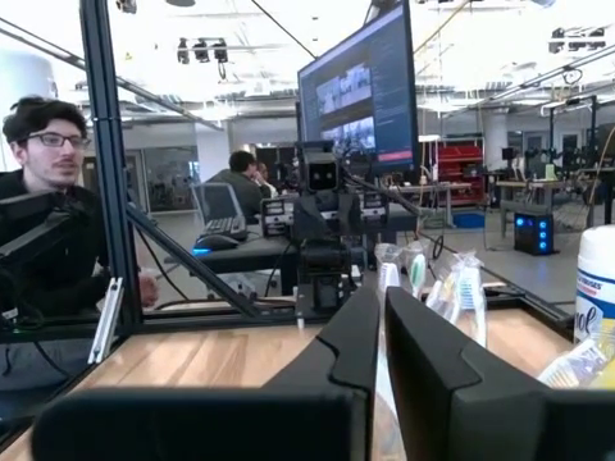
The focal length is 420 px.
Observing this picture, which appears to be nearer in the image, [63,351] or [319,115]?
[63,351]

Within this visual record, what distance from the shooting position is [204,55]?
527.3cm

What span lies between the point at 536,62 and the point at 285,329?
19.661ft

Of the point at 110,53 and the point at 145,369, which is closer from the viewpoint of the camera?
the point at 145,369

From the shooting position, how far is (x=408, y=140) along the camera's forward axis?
1.06 meters

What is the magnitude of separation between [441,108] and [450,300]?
5.75 metres

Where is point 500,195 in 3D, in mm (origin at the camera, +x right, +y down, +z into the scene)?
(2846, -520, 5909)

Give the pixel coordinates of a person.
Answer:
(48, 154)

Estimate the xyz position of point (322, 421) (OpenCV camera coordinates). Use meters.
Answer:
(0.001, 0.016, 0.036)

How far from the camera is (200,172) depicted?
5.50 metres

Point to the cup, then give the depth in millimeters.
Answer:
(443, 301), 385 millimeters

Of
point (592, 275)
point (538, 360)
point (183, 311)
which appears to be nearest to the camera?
point (592, 275)

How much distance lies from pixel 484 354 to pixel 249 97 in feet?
18.88

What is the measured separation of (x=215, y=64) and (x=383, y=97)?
4738mm

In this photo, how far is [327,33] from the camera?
5093mm

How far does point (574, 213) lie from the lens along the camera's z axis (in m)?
5.32

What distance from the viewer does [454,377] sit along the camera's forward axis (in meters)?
0.06

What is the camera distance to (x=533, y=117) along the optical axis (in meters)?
5.60

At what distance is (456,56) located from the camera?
5.29m
